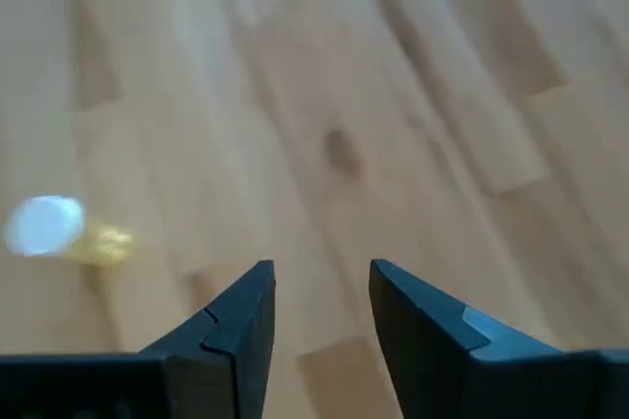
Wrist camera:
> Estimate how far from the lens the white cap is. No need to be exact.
The estimated depth of the white cap from the camera is 160 mm.
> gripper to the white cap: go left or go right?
Relative to the end effector, the white cap falls on the left.
